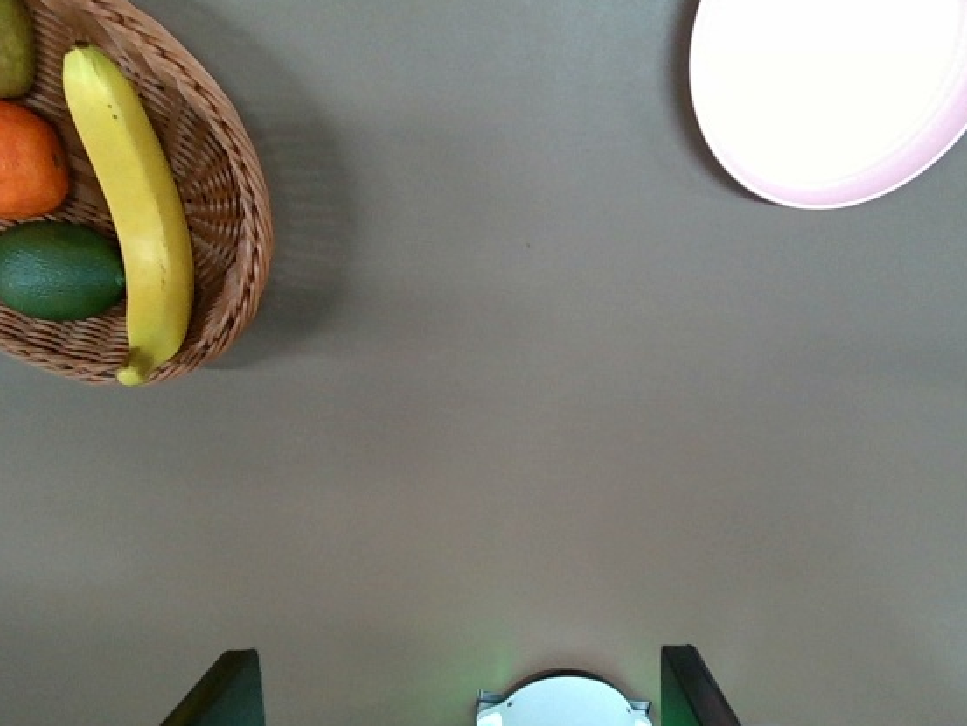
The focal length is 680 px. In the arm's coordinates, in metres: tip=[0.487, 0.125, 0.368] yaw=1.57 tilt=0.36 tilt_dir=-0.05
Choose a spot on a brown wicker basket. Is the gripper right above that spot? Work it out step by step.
Brown wicker basket: pixel (146, 48)
Going straight down, the gripper lands at: (494, 258)
Offset right in the picture ≈ -0.188 m
Offset up in the picture ≈ 0.138 m
Picture right, in the arm's axes = (cos(yaw), sin(yaw)) = (cos(1.57), sin(1.57)) = (0.001, 1.000)
Picture up, in the arm's axes = (-sin(yaw), cos(yaw)) = (-1.000, 0.001)
Move = offset right * picture right + offset up * picture up = -0.188 * (0.001, 1.000) + 0.138 * (-1.000, 0.001) = (-0.138, -0.188) m
Goal = tip + move = (0.487, 0.125) + (-0.138, -0.188) = (0.349, -0.063) m
Distance to move = sqrt((-0.138)^2 + (-0.188)^2) = 0.233 m
Lined up (within 0.02 m)? 0.233 >= 0.02, so no
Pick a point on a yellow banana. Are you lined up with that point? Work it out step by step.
Yellow banana: pixel (111, 119)
Going straight down, the gripper lands at: (494, 258)
Offset right in the picture ≈ -0.220 m
Offset up in the picture ≈ 0.102 m
Picture right, in the arm's axes = (cos(yaw), sin(yaw)) = (cos(1.57), sin(1.57)) = (0.001, 1.000)
Picture up, in the arm's axes = (-sin(yaw), cos(yaw)) = (-1.000, 0.001)
Move = offset right * picture right + offset up * picture up = -0.220 * (0.001, 1.000) + 0.102 * (-1.000, 0.001) = (-0.102, -0.220) m
Goal = tip + move = (0.487, 0.125) + (-0.102, -0.220) = (0.385, -0.095) m
Distance to move = sqrt((-0.102)^2 + (-0.220)^2) = 0.242 m
Lined up (within 0.02 m)? 0.242 >= 0.02, so no
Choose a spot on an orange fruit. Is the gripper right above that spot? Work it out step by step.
Orange fruit: pixel (2, 153)
Going straight down, the gripper lands at: (494, 258)
Offset right in the picture ≈ -0.283 m
Offset up in the picture ≈ 0.085 m
Picture right, in the arm's axes = (cos(yaw), sin(yaw)) = (cos(1.57), sin(1.57)) = (0.001, 1.000)
Picture up, in the arm's axes = (-sin(yaw), cos(yaw)) = (-1.000, 0.001)
Move = offset right * picture right + offset up * picture up = -0.283 * (0.001, 1.000) + 0.085 * (-1.000, 0.001) = (-0.085, -0.283) m
Goal = tip + move = (0.487, 0.125) + (-0.085, -0.283) = (0.402, -0.158) m
Distance to move = sqrt((-0.085)^2 + (-0.283)^2) = 0.295 m
Lined up (within 0.02 m)? 0.295 >= 0.02, so no
